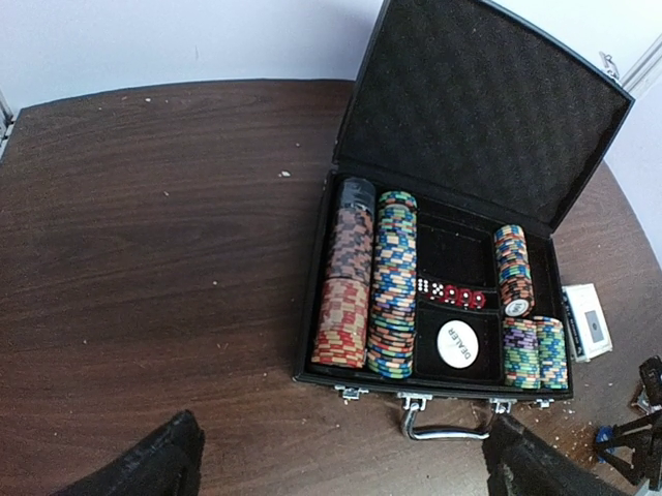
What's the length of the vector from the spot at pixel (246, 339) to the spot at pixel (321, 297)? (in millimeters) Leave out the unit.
72
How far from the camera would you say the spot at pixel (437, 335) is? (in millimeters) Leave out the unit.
319
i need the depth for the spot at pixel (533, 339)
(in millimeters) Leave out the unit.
303
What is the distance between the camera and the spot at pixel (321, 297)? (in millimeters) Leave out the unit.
283
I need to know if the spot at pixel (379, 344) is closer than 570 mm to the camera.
yes
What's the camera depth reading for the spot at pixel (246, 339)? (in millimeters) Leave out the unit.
279
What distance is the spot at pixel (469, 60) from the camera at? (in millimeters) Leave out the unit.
274
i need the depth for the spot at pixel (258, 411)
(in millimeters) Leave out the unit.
255
